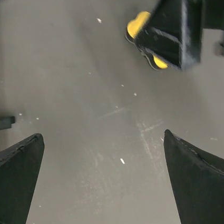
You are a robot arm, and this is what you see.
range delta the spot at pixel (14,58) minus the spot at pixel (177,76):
-4.2 cm
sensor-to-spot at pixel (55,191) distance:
25.8 cm
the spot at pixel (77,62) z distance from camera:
26.2 cm
